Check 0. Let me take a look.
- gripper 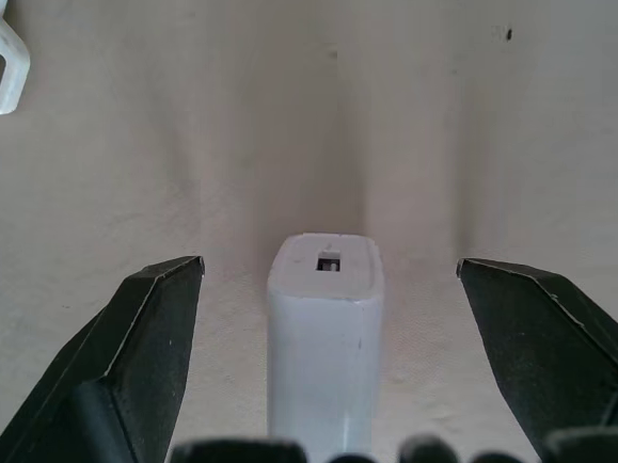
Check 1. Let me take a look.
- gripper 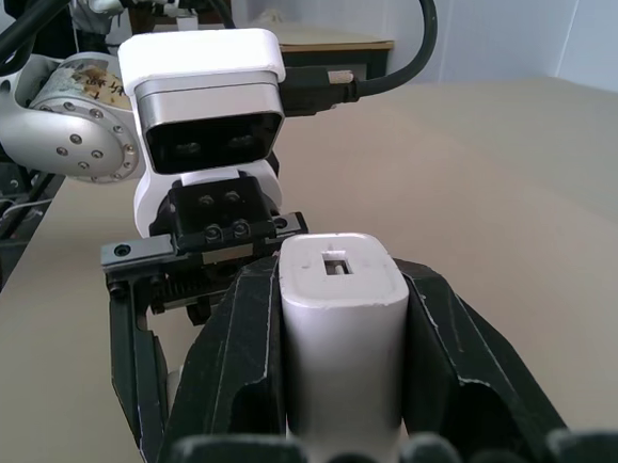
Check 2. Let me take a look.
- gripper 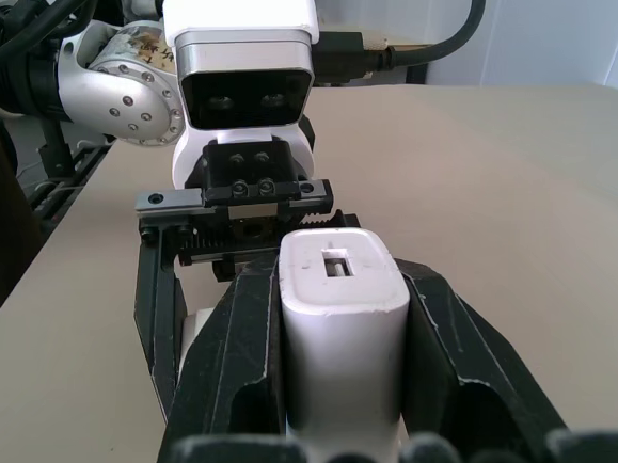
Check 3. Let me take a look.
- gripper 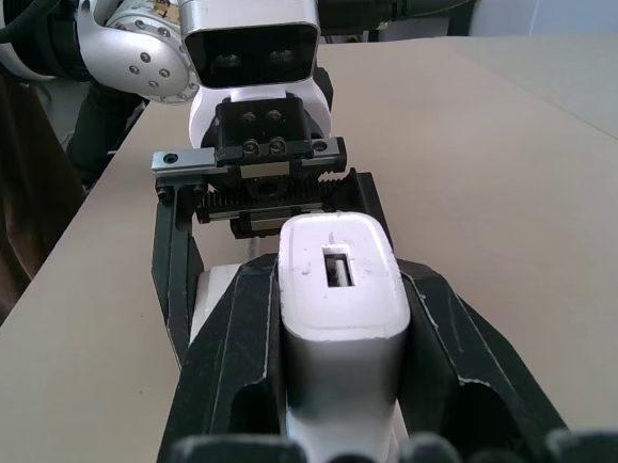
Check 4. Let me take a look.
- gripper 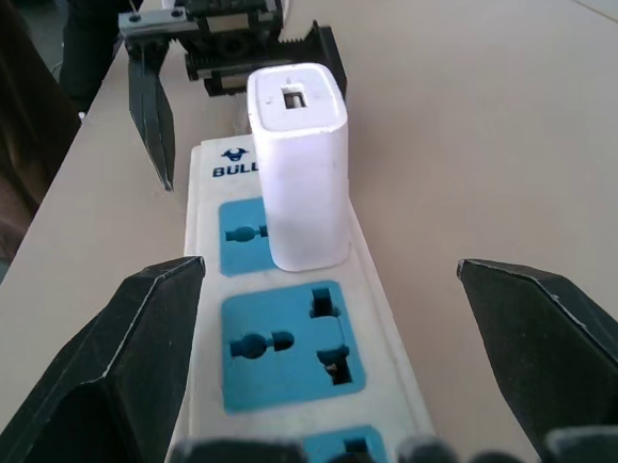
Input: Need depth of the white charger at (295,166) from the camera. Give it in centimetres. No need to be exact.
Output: 11 cm.
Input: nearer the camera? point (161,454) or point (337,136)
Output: Point (161,454).
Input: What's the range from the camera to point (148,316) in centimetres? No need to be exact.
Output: 7 cm.
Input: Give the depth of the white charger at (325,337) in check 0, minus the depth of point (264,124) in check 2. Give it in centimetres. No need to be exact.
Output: -8 cm.
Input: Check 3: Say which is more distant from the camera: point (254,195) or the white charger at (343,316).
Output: Point (254,195).
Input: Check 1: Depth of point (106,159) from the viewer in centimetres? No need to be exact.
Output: 22 cm.
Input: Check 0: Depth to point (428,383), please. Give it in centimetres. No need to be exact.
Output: 12 cm.
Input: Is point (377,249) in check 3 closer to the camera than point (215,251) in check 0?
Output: Yes.
